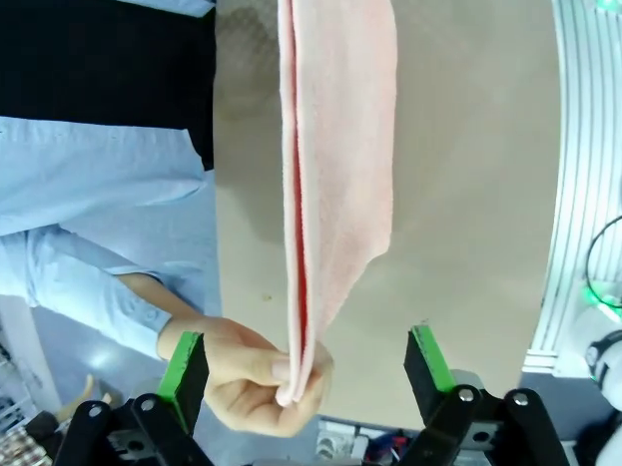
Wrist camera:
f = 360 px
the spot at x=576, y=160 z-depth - 57.3cm
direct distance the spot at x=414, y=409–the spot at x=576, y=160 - 59.1cm
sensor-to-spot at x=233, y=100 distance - 60.4cm
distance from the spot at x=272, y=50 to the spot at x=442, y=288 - 49.4cm
